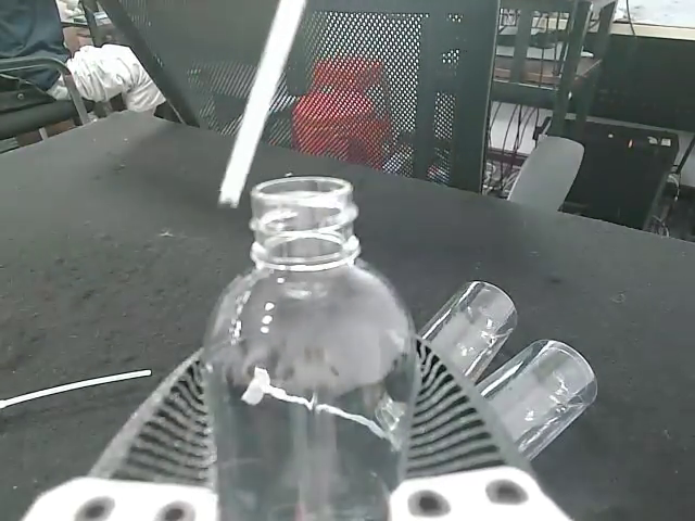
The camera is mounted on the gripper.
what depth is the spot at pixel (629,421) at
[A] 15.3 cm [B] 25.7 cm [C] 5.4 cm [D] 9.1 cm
B
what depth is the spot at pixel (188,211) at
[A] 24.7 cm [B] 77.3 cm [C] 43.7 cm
C
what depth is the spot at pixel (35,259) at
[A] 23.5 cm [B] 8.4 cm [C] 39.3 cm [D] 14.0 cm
C
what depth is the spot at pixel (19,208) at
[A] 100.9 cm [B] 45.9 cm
B
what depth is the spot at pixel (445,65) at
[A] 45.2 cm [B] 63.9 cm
A
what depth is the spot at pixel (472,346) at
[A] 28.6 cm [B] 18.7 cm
A
